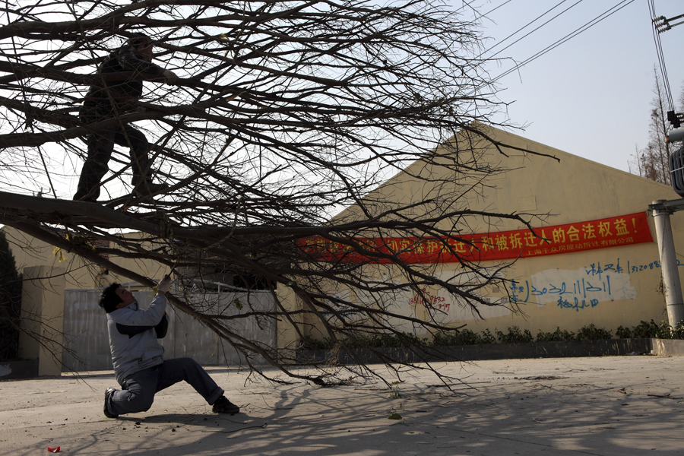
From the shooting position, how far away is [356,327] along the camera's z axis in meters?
5.15

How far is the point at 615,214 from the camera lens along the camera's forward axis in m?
13.5

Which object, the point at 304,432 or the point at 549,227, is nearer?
the point at 304,432

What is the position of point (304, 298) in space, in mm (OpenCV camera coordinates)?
(-328, 614, 4527)

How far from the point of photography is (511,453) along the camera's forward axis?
2.90 metres

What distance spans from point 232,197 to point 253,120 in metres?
0.71

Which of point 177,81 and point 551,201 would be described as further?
point 551,201

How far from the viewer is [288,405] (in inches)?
216

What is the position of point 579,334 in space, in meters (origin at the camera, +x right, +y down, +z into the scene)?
(6.03, 2.71, 13.17)

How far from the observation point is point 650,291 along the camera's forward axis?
512 inches

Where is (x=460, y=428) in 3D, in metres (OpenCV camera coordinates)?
(0.85, 1.44, 3.73)

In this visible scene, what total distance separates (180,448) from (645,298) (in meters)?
12.9

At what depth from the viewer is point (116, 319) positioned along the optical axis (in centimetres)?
446

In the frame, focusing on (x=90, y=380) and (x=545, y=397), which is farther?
(x=90, y=380)

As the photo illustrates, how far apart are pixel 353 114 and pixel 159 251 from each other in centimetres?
241

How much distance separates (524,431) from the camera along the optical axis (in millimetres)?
3496

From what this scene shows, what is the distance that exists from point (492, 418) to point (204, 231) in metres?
2.66

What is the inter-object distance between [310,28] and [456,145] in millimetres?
1593

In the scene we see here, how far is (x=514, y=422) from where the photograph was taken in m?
3.85

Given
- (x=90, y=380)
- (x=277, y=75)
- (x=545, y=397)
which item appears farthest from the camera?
(x=90, y=380)

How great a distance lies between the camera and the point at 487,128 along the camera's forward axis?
5023 mm

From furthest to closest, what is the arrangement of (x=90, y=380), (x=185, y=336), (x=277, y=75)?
(x=185, y=336) > (x=90, y=380) > (x=277, y=75)

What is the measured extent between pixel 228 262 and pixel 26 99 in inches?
78.7
